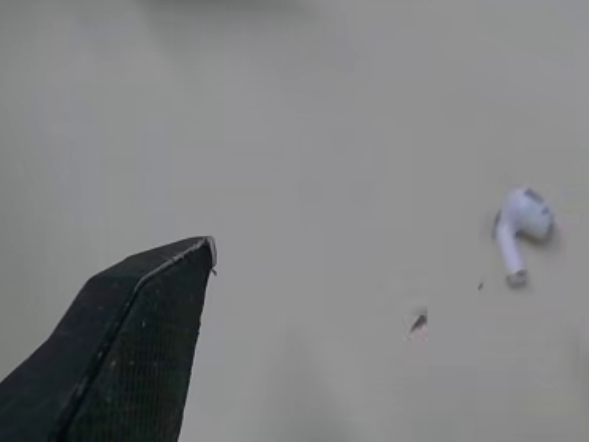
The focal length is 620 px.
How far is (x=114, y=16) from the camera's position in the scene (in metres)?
0.278

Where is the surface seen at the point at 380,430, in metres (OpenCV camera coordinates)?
(0.022, 0.052, 0.156)

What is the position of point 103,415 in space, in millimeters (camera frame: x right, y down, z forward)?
(-19, 20, 67)

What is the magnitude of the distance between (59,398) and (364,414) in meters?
0.109

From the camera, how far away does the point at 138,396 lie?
75 millimetres

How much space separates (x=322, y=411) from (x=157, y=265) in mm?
87

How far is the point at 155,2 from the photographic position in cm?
28.2

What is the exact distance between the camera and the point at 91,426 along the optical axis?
0.213ft

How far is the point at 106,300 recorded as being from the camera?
0.077 m

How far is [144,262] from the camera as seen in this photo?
0.292ft

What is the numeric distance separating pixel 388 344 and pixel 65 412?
0.409ft

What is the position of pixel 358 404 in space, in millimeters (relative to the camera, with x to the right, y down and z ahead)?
(17, 47, 161)

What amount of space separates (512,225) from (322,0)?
0.480ft

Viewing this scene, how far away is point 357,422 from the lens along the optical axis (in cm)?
15.7

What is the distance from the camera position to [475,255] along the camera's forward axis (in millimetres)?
193

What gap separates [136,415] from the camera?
0.075 meters
